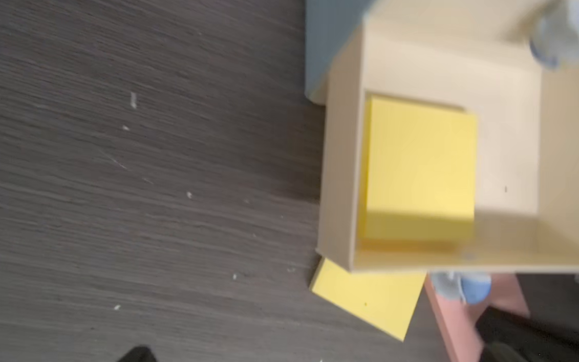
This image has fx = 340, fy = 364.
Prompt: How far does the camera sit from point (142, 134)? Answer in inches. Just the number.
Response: 8.9

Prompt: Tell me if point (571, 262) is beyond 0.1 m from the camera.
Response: yes

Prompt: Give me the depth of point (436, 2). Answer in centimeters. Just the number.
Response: 15.5

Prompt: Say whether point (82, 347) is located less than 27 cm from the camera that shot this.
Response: yes

